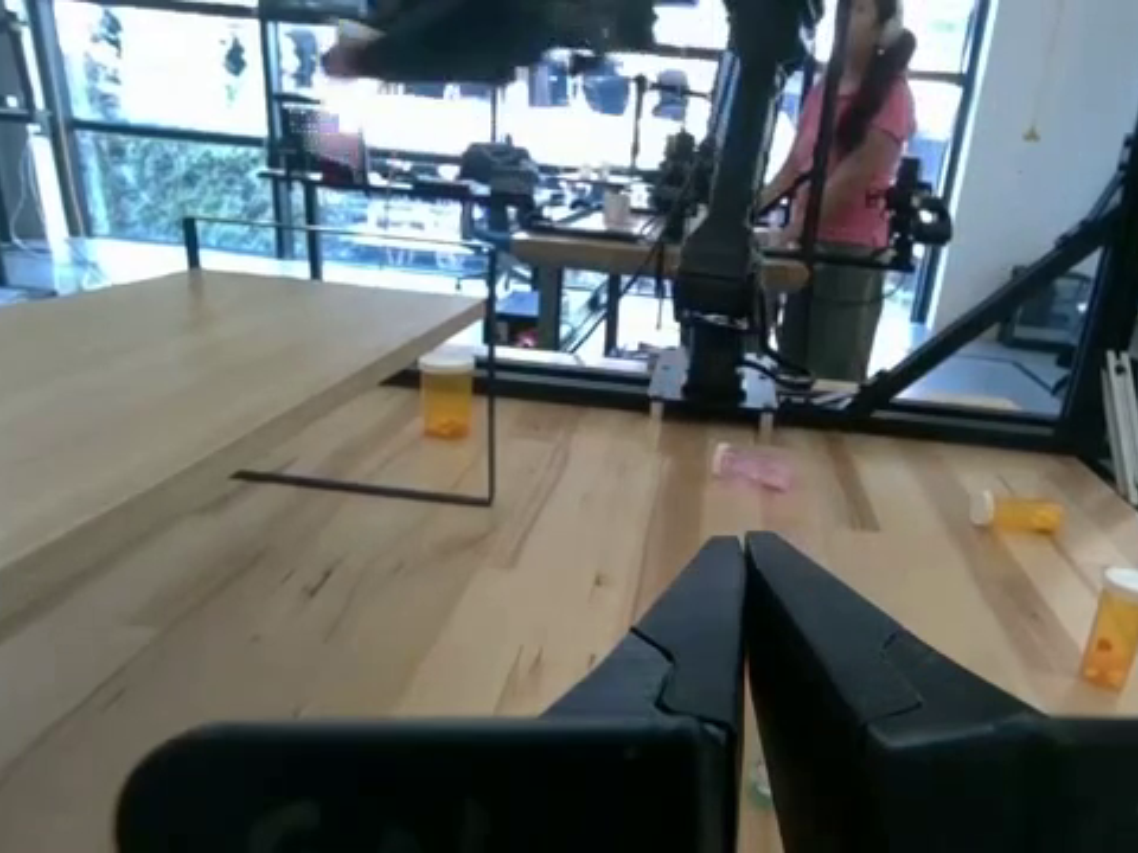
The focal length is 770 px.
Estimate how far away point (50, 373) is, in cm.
28.3
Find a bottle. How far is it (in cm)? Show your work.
Position in the image: (1011, 512)
Opposite edges: (972, 507), (1063, 519)
Apparent size = sqrt((1063 - 972)**2 + (519 - 507)**2) = 92 px
True size ~ 6.8 cm
Depth = focal length * true size / apparent size = 770 * 6.8 / 92 = 56.9 cm
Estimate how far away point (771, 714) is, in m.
0.09
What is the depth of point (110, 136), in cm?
382.4
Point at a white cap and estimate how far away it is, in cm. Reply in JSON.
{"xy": [1132, 584], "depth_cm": 38.5}
